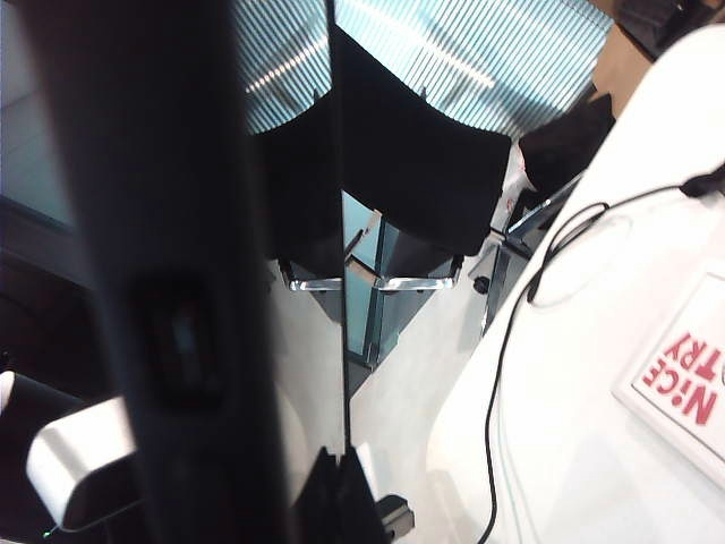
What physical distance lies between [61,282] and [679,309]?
10.575 feet

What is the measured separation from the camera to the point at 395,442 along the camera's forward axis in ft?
6.78

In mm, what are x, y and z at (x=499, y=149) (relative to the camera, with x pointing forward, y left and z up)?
(1647, -414, 387)

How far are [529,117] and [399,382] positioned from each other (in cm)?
126.1

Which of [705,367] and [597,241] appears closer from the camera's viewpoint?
[705,367]

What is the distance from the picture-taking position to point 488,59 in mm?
2020

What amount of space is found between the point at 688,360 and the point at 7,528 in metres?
0.33

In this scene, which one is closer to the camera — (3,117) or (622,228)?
(622,228)

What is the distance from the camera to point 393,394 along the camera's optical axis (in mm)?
2328

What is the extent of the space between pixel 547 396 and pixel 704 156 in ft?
0.67

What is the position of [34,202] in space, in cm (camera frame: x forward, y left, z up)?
(290.8, 188.1, 38.2)

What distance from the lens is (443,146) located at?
5.158 ft

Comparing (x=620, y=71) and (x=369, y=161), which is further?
(x=620, y=71)

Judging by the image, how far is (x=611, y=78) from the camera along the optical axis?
1714 mm

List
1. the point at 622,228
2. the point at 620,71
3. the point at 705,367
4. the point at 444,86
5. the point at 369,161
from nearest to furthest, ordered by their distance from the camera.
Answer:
the point at 705,367, the point at 622,228, the point at 369,161, the point at 620,71, the point at 444,86

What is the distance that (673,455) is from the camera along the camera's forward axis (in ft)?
0.92

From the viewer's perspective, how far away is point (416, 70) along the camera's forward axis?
2106 millimetres

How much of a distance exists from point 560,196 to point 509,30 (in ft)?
2.31

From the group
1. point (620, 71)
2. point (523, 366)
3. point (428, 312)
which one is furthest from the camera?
point (428, 312)

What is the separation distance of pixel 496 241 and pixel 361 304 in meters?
1.37

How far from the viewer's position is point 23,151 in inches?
115.27

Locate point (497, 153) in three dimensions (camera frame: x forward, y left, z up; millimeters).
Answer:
(1637, -408, 370)

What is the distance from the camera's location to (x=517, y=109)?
2.08 meters
